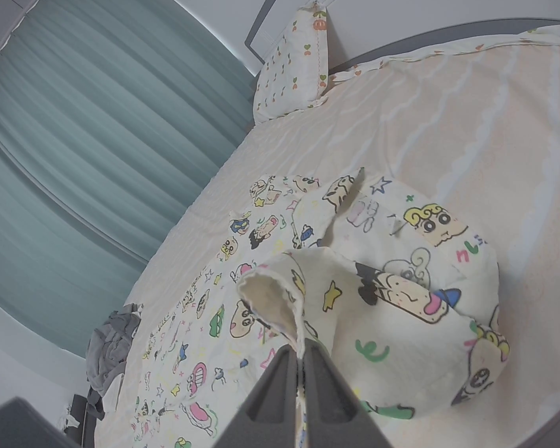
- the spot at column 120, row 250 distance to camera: 140.5 centimeters
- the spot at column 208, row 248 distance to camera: 48.0 centimeters
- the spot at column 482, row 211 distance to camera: 11.0 centimeters
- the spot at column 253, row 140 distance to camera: 92.7 centimeters
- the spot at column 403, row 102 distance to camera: 27.4 centimeters
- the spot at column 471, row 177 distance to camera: 13.0 centimeters
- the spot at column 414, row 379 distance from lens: 7.9 centimeters
